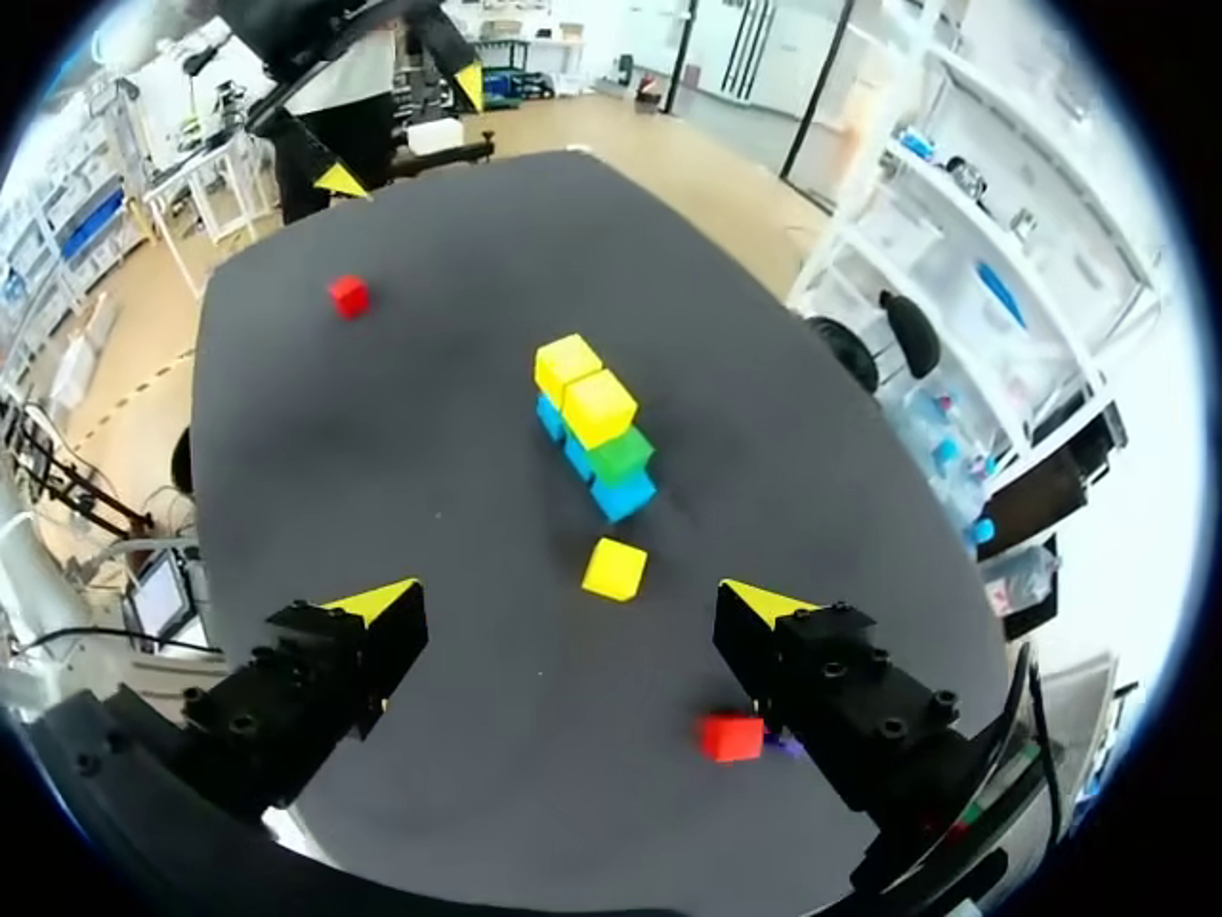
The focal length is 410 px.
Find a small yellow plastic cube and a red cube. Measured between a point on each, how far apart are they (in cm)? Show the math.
Small yellow plastic cube: pixel (600, 409), depth ≈ 22.5 cm
Red cube: pixel (732, 736), depth ≈ 19.2 cm
Difference across the image ≈ 21.9 cm
Depth difference = 22.5 - 19.2 = 3.3 cm
Straight-line distance = sqrt(difference across the image^2 + depth difference^2) = sqrt(21.9^2 + 3.3^2) = 22.1 cm
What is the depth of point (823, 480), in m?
0.328
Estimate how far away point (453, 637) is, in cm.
23.3
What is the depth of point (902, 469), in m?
0.349
